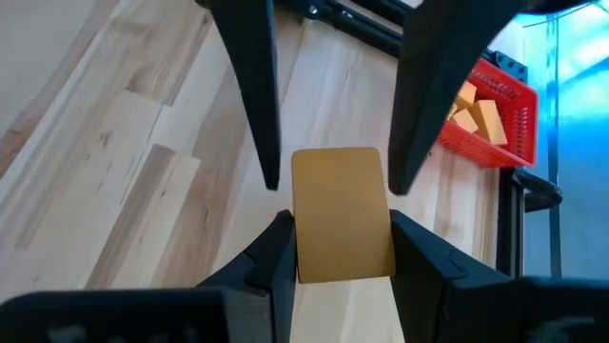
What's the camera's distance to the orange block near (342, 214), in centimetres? 9.4 centimetres
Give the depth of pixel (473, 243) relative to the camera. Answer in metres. 0.373 metres
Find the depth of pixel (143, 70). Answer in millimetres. 297 millimetres
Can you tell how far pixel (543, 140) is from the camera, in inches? 73.4 inches
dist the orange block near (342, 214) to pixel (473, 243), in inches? 13.6 inches
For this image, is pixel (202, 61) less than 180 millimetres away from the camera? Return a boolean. false
